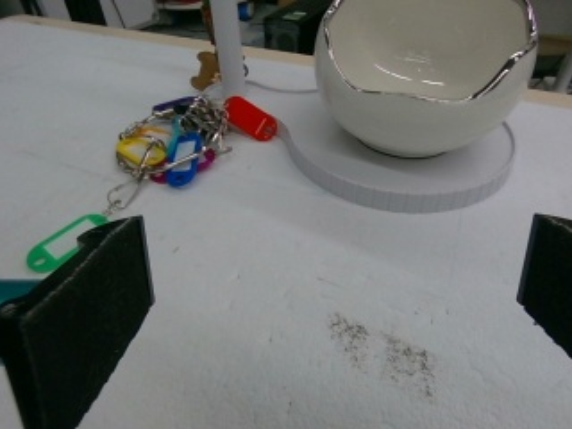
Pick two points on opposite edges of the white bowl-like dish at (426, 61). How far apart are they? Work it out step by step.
Real span: about 12.1 cm
Opposite edges: (317, 78), (528, 78)
Span in pixels = 528 - 317 = 211 px
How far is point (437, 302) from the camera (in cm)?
19.5
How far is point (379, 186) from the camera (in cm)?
24.4
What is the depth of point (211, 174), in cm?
27.8
